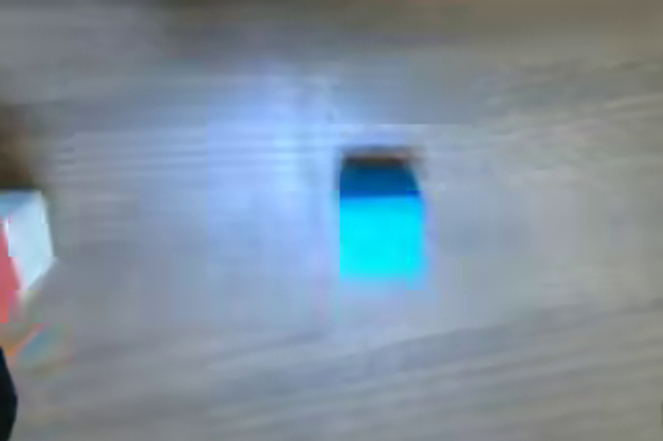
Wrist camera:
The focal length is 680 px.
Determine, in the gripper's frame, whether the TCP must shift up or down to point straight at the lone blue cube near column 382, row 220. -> down
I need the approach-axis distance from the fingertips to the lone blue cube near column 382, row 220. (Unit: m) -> around 0.101 meters
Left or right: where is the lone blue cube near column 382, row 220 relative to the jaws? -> right
